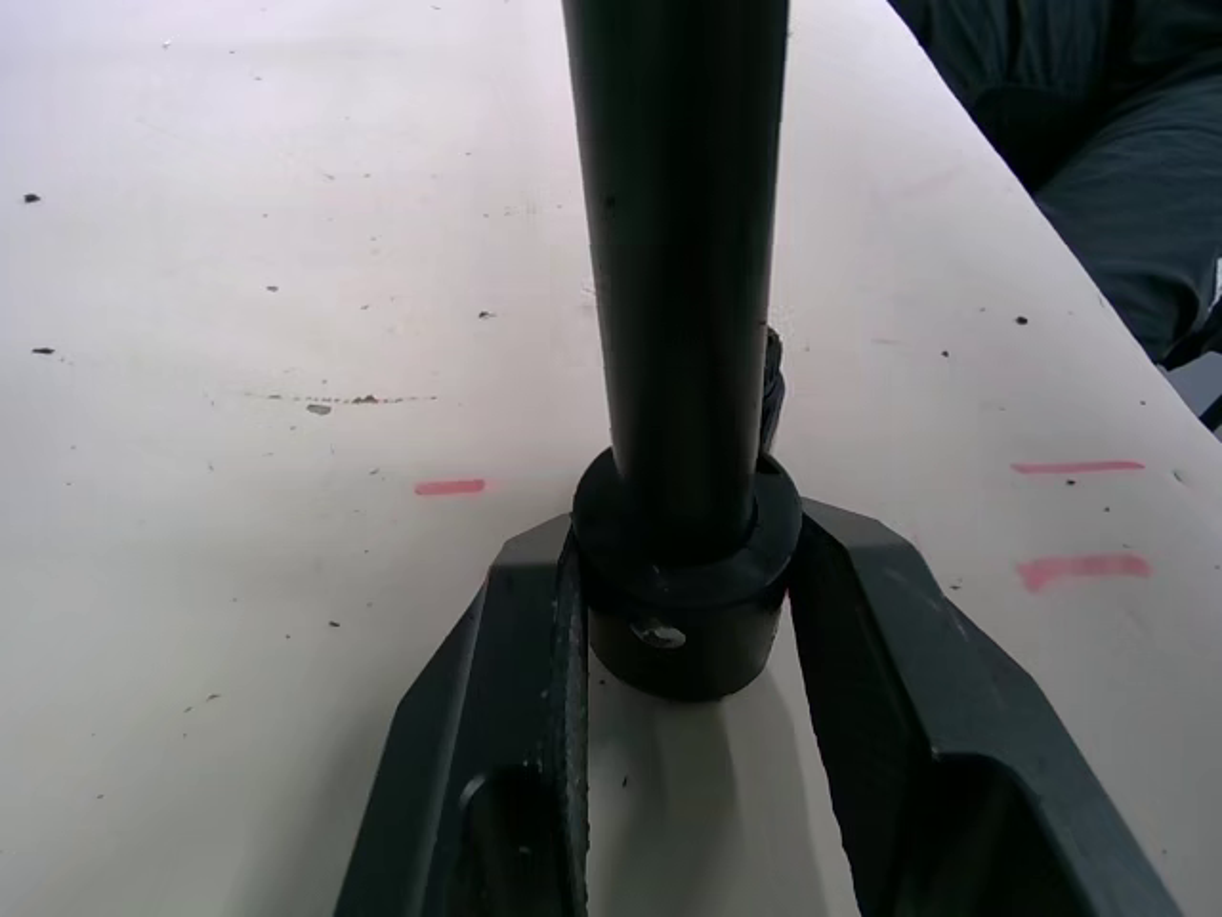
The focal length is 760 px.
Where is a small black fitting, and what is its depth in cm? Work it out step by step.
Position in the image: (680, 631)
Opposite edges: (584, 572), (784, 581)
Size in the image = sqrt((784 - 584)**2 + (581 - 572)**2) = 200 px
True size ~ 2.2 cm
Depth = focal length * true size / size in the image = 760 * 2.2 / 200 = 8.4 cm
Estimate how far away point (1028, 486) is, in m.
0.123
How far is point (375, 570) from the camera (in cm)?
11.0
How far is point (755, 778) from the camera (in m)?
0.092
